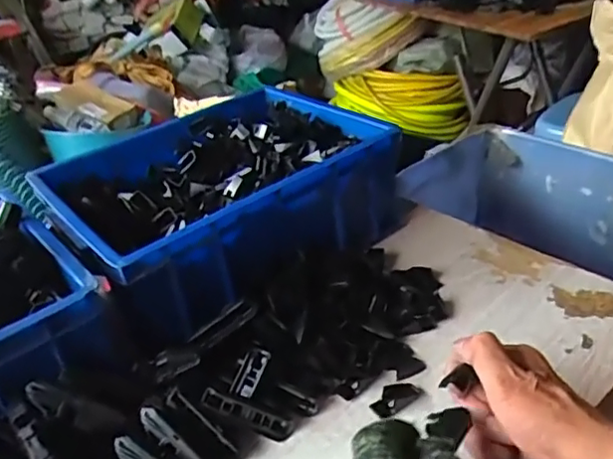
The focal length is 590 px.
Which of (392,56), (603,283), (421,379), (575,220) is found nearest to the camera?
(421,379)

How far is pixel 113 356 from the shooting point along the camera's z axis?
49.6 centimetres

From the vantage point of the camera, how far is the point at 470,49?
177.6cm

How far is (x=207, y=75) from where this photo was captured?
226.9 centimetres

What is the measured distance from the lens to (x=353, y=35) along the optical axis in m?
2.028

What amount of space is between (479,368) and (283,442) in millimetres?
171

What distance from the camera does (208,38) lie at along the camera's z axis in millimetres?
2317

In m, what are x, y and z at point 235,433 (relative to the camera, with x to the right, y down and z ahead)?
(-0.056, 0.160, 0.465)

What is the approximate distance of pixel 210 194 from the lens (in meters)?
0.665

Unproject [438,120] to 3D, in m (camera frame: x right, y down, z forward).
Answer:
(0.473, -0.391, 2.134)

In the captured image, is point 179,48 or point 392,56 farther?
point 179,48

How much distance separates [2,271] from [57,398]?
11.7cm

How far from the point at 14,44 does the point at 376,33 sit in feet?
4.351

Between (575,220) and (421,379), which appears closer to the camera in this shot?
(421,379)

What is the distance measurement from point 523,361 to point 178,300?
0.979 feet

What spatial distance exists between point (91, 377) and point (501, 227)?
0.761 metres

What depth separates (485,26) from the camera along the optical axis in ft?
4.728

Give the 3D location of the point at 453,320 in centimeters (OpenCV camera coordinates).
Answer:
(13.8, 8.5, 55.8)

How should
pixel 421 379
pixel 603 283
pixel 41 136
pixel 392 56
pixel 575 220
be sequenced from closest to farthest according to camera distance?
pixel 421 379, pixel 603 283, pixel 575 220, pixel 41 136, pixel 392 56

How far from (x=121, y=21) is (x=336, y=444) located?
7.554 ft

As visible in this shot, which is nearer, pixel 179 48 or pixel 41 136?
pixel 41 136

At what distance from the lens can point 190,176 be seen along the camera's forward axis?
27.64 inches

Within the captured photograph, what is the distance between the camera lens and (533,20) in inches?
51.04
